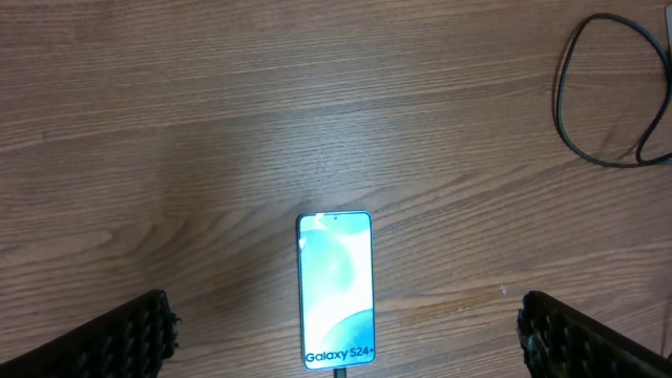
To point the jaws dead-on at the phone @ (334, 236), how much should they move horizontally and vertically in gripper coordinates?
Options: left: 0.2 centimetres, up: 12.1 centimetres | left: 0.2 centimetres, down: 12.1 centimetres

left: 0.2 centimetres, down: 12.1 centimetres

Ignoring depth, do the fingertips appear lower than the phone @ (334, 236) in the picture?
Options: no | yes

yes

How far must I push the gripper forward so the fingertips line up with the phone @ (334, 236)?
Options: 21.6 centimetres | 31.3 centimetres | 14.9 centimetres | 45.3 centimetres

21.6 centimetres

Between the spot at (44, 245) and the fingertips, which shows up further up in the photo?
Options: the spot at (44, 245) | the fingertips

the spot at (44, 245)

